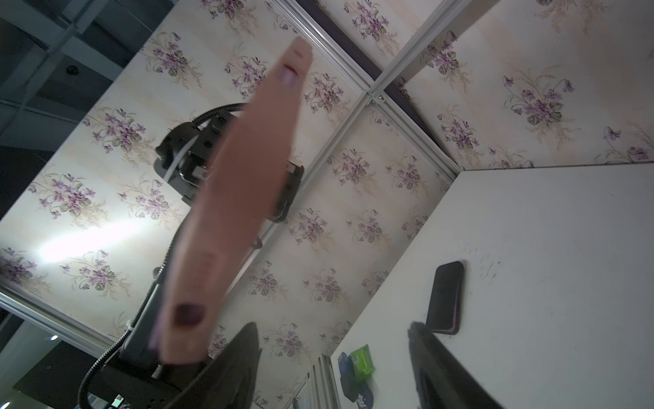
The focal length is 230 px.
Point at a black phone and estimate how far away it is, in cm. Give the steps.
Location: (444, 313)
Endpoints: (441, 333), (452, 262)
Apparent span = √((452 − 441)² + (333 − 262)²) = 72 px
Real span ≈ 14.8 cm
Depth = focal length × real span ÷ apparent span = 230 × 14.8 ÷ 72 = 47.3 cm
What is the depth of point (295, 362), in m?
0.769
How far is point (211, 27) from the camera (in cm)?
64.0
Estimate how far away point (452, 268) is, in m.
0.525
